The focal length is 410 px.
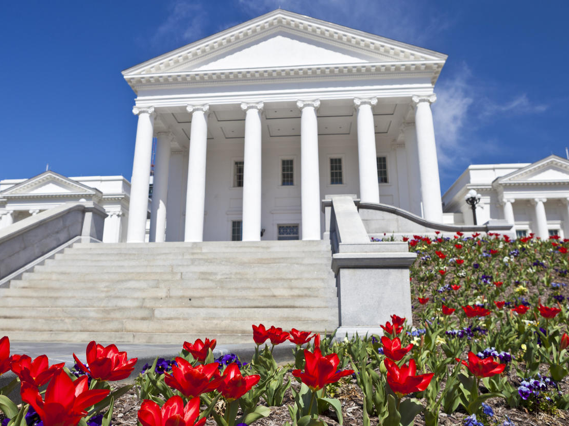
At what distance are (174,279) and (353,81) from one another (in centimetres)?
1814

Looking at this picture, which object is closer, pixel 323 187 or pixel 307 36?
pixel 307 36

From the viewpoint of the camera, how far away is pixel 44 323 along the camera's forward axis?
779 cm

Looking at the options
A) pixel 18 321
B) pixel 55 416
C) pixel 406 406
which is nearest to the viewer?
pixel 55 416

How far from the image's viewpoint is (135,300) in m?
8.55

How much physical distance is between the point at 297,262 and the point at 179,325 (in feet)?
13.1

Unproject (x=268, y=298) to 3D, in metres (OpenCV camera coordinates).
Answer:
(-0.34, 1.77, 8.58)

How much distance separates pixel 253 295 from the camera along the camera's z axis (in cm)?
881

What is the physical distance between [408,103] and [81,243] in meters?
19.3

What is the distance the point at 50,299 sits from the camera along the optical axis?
8878 mm

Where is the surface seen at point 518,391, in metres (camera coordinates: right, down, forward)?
(1.81, 1.39, 3.26)

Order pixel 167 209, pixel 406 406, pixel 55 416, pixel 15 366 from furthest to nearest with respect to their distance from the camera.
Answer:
pixel 167 209 → pixel 406 406 → pixel 15 366 → pixel 55 416

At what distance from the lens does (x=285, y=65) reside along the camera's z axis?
24652 mm

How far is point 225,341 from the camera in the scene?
715 centimetres

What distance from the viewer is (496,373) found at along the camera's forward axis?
2.72 m

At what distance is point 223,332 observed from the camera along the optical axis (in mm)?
7488

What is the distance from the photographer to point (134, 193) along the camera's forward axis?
75.1ft

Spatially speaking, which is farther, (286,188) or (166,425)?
(286,188)

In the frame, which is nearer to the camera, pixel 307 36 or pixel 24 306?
pixel 24 306

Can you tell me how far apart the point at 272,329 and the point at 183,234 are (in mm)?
27126

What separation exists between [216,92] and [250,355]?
2185cm

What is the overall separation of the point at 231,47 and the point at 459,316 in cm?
2255

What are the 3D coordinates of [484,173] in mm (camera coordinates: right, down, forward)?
(19863, -3979, 41787)
